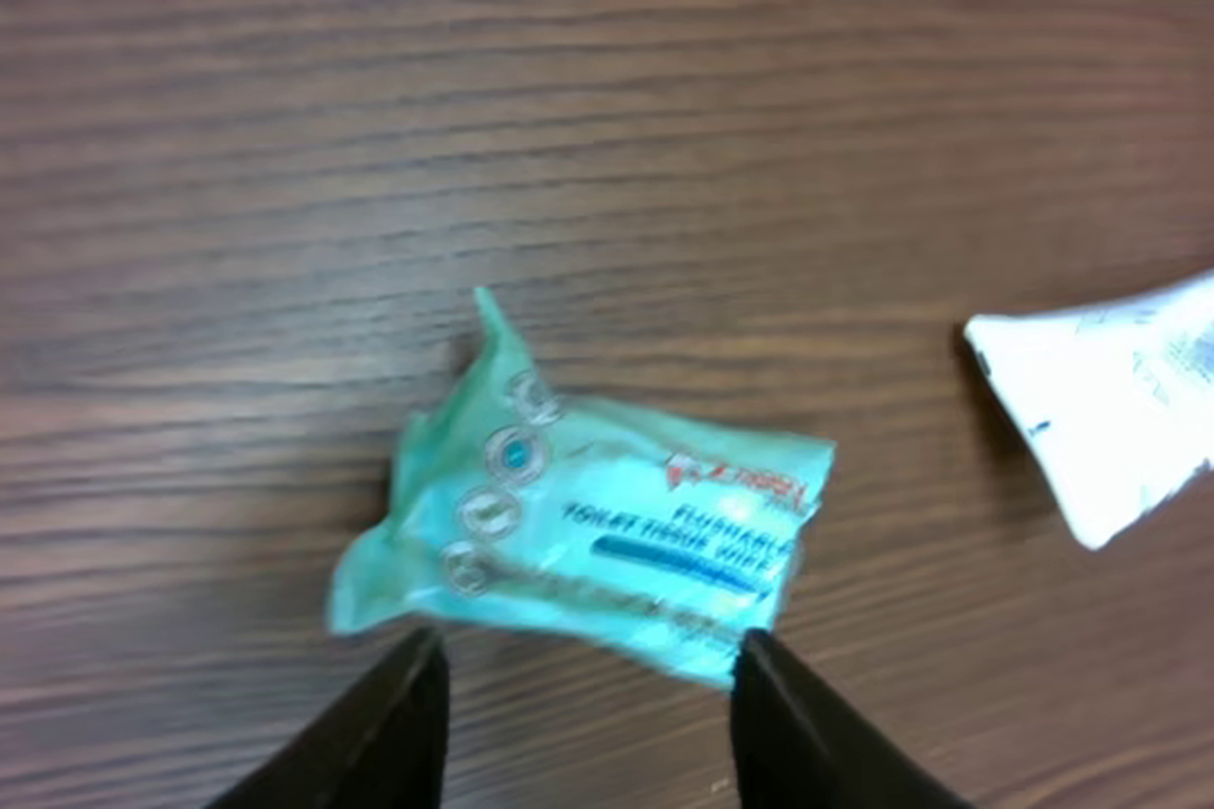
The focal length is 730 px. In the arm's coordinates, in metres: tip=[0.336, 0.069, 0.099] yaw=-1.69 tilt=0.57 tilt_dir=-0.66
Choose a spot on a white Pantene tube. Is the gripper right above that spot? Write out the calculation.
White Pantene tube: pixel (1145, 383)
Where the gripper would land: (466, 549)
Offset right in the image ~ 0.218 m
Offset up in the image ~ 0.048 m
Image right, in the arm's axes = (cos(yaw), sin(yaw)) = (cos(-1.69), sin(-1.69)) = (-0.119, -0.993)
Image up, in the arm's axes = (-sin(yaw), cos(yaw)) = (0.993, -0.119)
Move = offset right * image right + offset up * image up = 0.218 * (-0.119, -0.993) + 0.048 * (0.993, -0.119) = (0.022, -0.222) m
New position = tip + move = (0.336, 0.069) + (0.022, -0.222) = (0.358, -0.153) m
Length of the move = sqrt(0.022**2 + (-0.222)**2) = 0.223 m
Lined up (within 0.02 m)? 0.223 >= 0.02, so no
